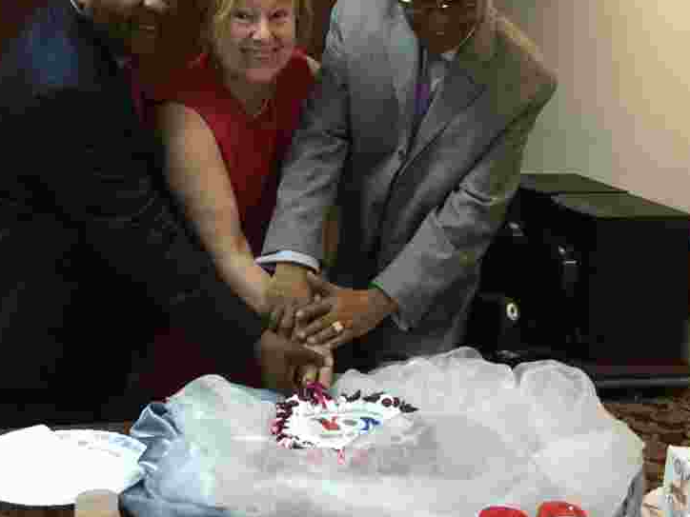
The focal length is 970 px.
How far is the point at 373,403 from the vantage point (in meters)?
1.56

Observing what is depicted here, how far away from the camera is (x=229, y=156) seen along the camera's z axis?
1896 millimetres

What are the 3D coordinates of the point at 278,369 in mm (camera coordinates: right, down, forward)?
(-120, 202, 1759)

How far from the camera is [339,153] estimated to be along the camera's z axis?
6.48 ft

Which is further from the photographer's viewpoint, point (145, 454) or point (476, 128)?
point (476, 128)

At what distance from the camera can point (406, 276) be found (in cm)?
193

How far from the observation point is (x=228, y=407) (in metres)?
1.51

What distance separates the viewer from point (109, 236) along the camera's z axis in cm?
172

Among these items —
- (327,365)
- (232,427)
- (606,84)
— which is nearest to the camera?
(232,427)

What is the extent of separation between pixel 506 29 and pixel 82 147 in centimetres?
85

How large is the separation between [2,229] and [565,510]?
1.15 metres

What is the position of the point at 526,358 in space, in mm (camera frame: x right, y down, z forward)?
(385, 212, 2061)

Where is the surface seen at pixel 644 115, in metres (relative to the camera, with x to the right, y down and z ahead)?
(0.72, -0.34, 2.34)

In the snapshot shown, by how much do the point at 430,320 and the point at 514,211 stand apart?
0.38m

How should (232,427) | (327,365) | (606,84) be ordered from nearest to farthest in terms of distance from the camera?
(232,427) → (327,365) → (606,84)

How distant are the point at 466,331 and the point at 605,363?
0.31 metres

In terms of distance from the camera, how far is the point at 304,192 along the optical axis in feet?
6.33

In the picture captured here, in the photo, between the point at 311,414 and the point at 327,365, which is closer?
the point at 311,414

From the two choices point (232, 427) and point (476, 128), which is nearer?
point (232, 427)

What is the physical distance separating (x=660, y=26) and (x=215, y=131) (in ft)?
3.61

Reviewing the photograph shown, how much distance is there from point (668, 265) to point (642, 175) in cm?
37

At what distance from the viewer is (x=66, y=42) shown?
163cm

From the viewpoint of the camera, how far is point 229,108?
190cm
